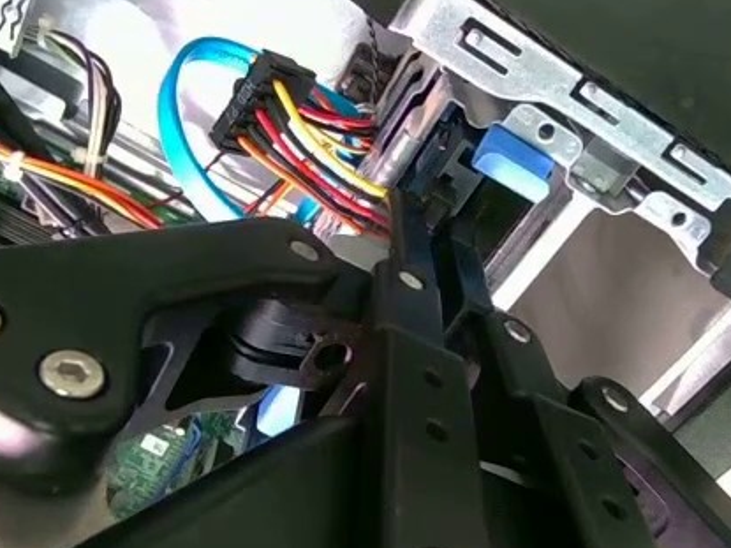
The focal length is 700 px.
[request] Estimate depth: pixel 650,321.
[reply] 19.4 cm
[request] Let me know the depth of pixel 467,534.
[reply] 7.1 cm
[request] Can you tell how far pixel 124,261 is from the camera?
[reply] 9.0 cm
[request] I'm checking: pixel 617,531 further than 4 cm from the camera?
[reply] Yes
